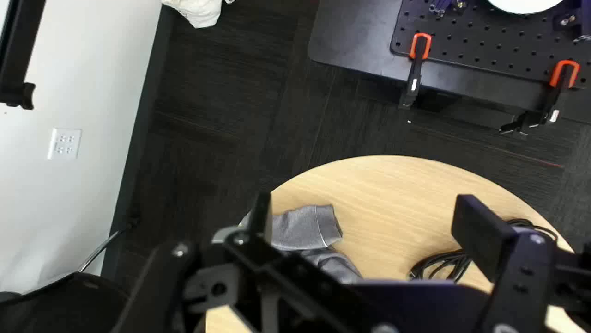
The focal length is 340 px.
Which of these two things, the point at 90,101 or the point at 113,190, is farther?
the point at 113,190

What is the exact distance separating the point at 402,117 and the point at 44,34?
131.4 cm

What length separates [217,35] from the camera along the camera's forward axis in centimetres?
160.1

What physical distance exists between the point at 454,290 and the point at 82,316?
54.60 inches

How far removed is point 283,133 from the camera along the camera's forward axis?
1.56 m

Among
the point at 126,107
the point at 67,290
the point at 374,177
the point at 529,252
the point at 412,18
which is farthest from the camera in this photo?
the point at 126,107

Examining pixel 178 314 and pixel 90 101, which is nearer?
pixel 178 314

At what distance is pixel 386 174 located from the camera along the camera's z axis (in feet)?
2.56

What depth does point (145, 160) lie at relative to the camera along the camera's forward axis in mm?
1730

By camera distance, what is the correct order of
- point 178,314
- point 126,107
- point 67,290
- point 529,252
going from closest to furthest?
point 178,314
point 529,252
point 67,290
point 126,107

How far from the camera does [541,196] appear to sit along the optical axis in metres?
1.35

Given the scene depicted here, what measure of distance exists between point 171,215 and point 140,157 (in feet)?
1.11

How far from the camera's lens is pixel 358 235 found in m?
0.80

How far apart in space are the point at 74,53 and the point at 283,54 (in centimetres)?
80.6

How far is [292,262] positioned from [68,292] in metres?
1.41

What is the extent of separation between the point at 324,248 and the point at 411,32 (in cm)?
49.1

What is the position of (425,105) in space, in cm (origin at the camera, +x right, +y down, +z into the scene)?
(51.2, -25.1, 136.1)

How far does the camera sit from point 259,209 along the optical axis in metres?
0.14

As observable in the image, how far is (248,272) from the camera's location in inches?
4.10

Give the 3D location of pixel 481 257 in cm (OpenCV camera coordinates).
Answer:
(7.3, 3.6, 13.6)

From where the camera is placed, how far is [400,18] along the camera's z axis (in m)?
0.55

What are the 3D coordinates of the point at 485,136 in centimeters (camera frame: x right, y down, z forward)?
(76.2, -12.6, 137.8)

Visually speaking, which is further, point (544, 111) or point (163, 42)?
point (163, 42)
